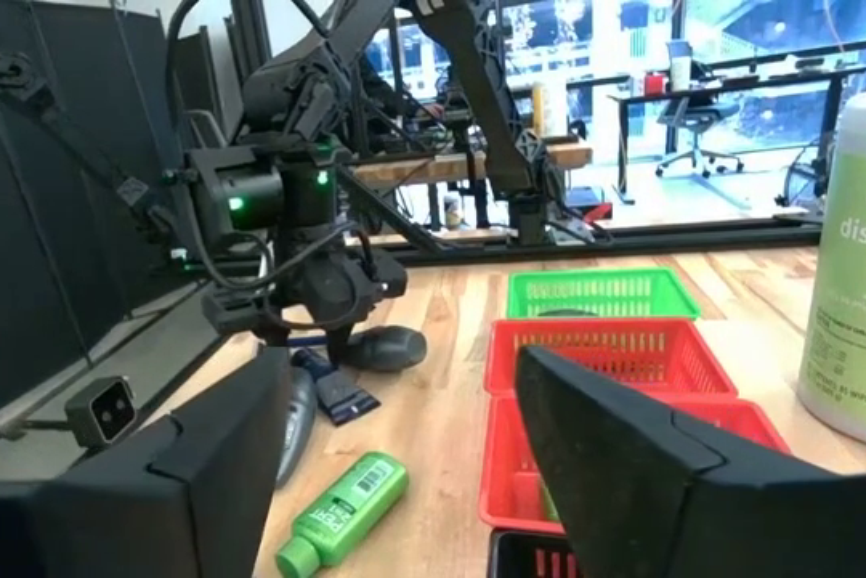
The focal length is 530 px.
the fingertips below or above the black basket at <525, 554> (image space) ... Above.
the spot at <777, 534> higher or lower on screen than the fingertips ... Lower.
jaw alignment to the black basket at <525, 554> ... Right 6.5 cm, down 14.7 cm.
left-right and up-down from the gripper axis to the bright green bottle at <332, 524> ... Left 2.9 cm, down 18.2 cm.
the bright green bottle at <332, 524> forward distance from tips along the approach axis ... 14.2 cm.
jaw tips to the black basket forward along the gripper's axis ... 8.9 cm.
